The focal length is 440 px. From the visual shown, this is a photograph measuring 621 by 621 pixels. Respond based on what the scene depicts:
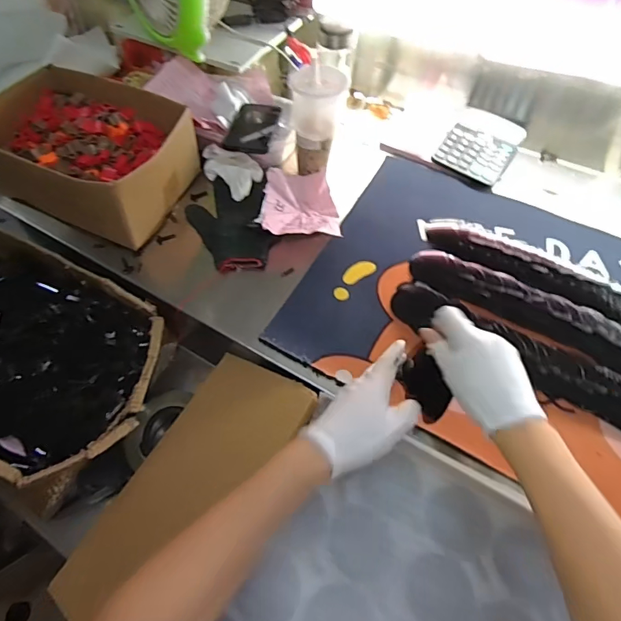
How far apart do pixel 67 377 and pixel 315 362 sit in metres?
0.34

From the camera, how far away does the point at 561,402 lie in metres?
0.57

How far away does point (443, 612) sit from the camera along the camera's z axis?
1.603 ft

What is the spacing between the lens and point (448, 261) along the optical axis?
654 mm

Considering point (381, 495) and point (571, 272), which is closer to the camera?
point (381, 495)

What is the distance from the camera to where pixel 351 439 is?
16.33 inches

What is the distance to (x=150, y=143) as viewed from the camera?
2.307 feet

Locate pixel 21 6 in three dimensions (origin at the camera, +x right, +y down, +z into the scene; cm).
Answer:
(-58.6, -61.4, 76.2)

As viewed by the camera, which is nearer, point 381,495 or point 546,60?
point 381,495

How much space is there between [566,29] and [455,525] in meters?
0.69

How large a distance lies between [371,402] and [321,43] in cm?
59.9

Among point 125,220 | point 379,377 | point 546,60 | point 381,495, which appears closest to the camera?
point 379,377

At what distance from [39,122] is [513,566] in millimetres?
908

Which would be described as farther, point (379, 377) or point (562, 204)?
point (562, 204)

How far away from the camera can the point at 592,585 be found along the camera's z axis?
1.147 ft

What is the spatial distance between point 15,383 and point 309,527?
0.42m

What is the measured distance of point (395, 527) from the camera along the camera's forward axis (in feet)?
1.70

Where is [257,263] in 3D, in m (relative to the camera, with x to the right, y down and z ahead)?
(-0.083, -0.076, 0.648)

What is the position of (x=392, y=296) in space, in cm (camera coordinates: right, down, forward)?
(11.0, -2.7, 63.3)

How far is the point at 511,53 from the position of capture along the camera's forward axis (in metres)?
0.68

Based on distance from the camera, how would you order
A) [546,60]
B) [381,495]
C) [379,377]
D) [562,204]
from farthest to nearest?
[562,204]
[546,60]
[381,495]
[379,377]

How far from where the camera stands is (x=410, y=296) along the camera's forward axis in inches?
24.82
